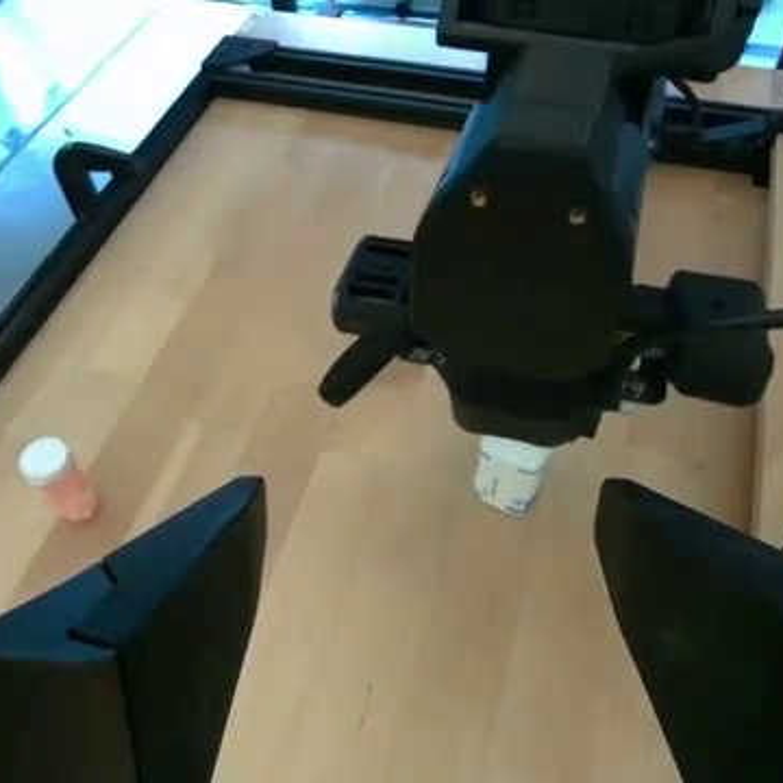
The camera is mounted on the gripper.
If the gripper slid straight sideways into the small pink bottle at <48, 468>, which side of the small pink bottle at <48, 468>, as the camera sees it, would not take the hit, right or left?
Left
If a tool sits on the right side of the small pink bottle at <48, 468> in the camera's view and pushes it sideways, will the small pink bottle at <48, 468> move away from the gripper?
Yes
